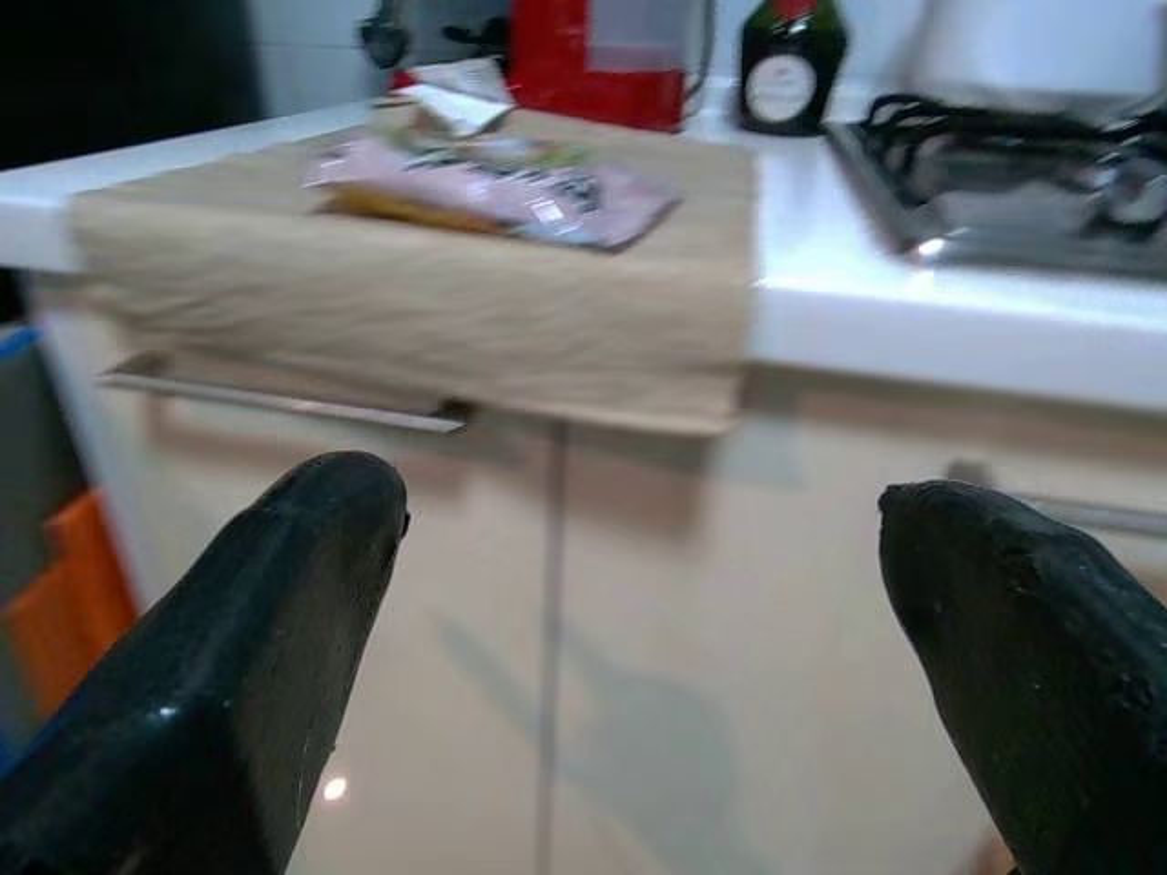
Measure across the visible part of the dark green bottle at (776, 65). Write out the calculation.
True span ≈ 8.8 cm
Edge pixels: (740, 64), (838, 69)
Apparent span = √((838 - 740)² + (69 - 64)²) = 98 px
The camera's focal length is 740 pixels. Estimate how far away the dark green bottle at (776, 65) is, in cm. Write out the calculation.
Depth = focal length × true span / apparent span = 740 × 8.8 / 98 = 66.4 cm
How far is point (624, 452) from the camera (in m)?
0.378
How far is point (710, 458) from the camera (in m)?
0.369
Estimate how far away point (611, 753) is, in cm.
50.9
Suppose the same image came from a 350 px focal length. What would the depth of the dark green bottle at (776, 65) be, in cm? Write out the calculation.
Depth = focal length × true span / apparent span = 350 × 8.8 / 98 = 31.4 cm
